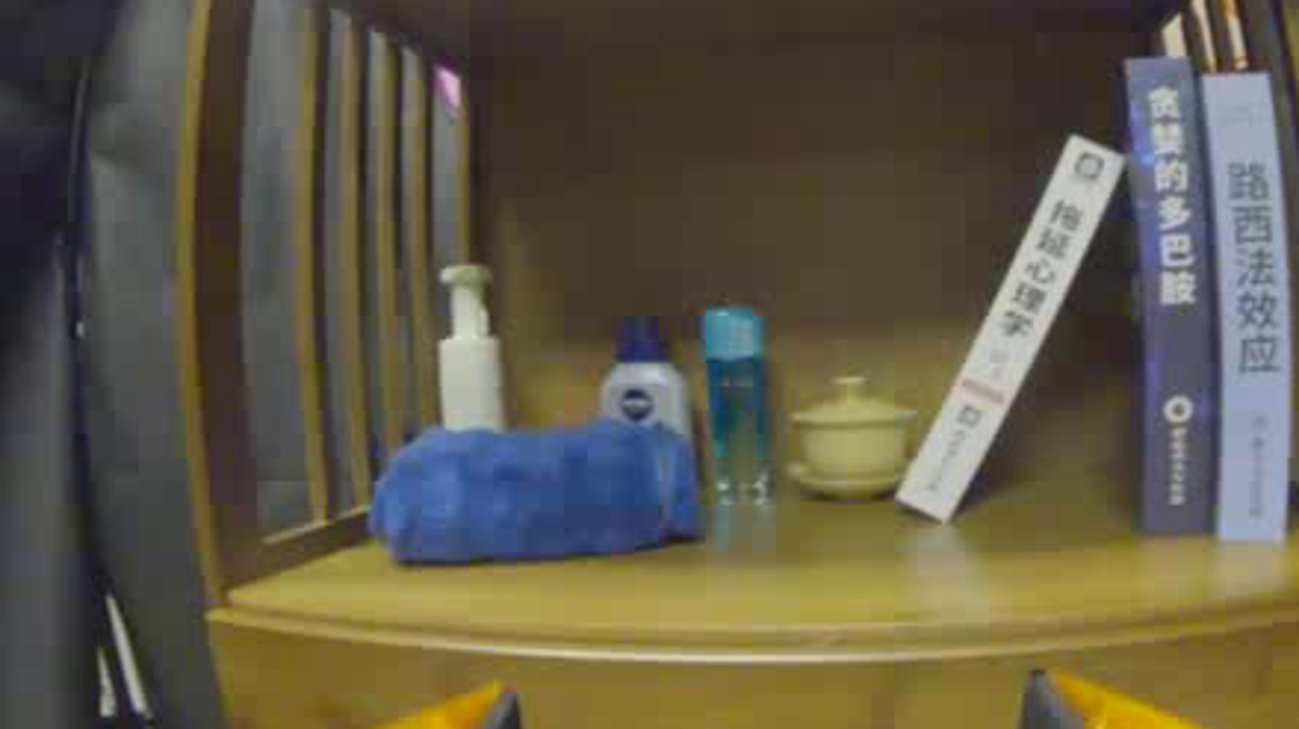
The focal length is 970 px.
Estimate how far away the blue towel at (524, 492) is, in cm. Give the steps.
Actual size ≈ 16.6 cm
Edge pixels: (372, 502), (696, 481)
Apparent size = √((696 - 372)² + (502 - 481)²) = 325 px
Distance = focal length × actual size / apparent size = 970 × 16.6 / 325 = 49.5 cm
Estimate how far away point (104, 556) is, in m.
0.67
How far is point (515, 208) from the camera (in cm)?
73.3
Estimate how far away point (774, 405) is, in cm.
70.6
